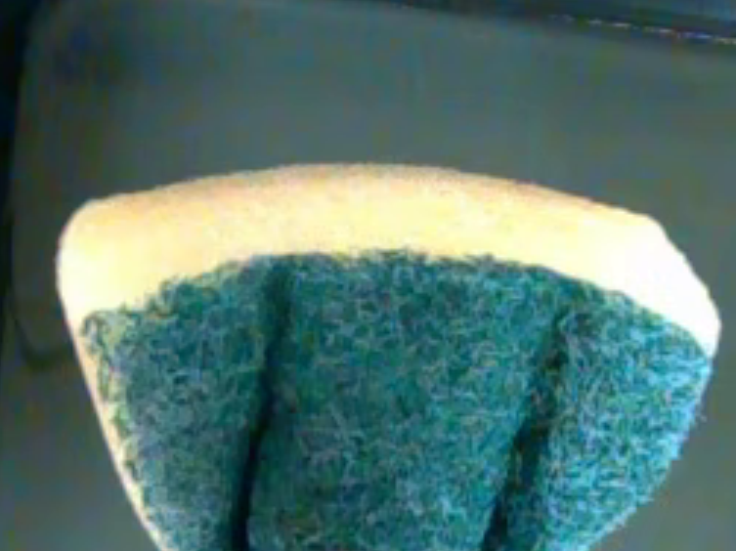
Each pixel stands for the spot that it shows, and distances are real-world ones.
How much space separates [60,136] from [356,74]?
55 mm

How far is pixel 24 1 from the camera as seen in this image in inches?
6.72

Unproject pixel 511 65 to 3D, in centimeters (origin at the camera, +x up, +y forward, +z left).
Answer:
(3.8, 17.7, -2.7)

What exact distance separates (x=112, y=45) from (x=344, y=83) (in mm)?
42

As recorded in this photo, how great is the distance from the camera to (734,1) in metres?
0.163

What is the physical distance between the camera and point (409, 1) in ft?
0.580

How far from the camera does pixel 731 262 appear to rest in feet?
0.579

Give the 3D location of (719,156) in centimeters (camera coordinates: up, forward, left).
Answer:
(2.2, 17.7, -6.6)

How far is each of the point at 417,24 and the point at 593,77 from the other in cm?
3.4

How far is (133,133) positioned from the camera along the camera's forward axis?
0.176 meters

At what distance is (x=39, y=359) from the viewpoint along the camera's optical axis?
0.174 meters

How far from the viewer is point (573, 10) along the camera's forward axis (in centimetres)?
17.4

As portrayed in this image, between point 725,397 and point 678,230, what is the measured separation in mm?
33

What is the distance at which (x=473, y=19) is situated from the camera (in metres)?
0.177

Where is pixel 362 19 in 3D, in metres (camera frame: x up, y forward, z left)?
(0.047, 0.177, 0.001)

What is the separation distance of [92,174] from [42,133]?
0.012m

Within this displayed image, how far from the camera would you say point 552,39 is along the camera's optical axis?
17.7 cm
